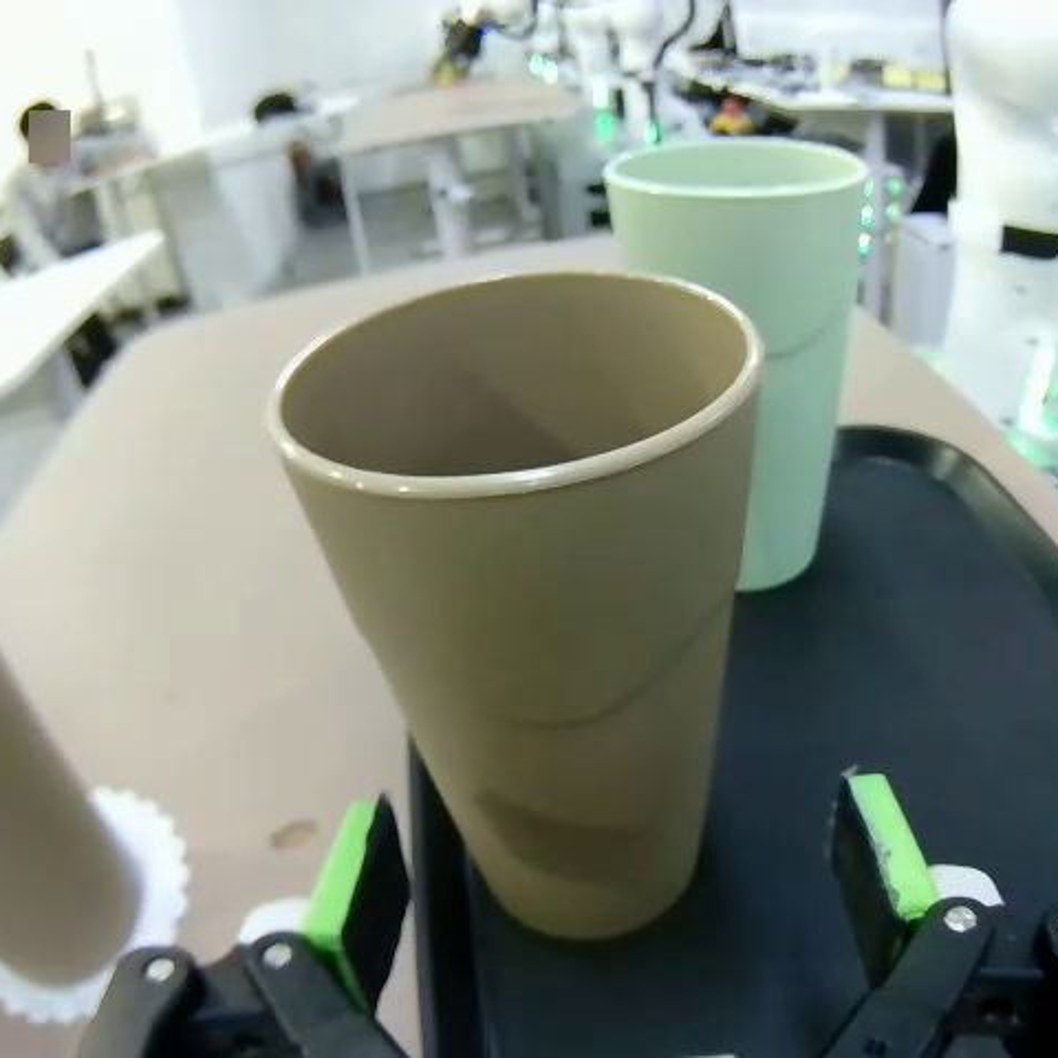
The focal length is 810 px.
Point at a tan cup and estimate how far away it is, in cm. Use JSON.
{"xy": [574, 552], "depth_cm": 10.8}
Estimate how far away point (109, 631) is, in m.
0.340
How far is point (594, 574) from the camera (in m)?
0.111
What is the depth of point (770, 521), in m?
0.289
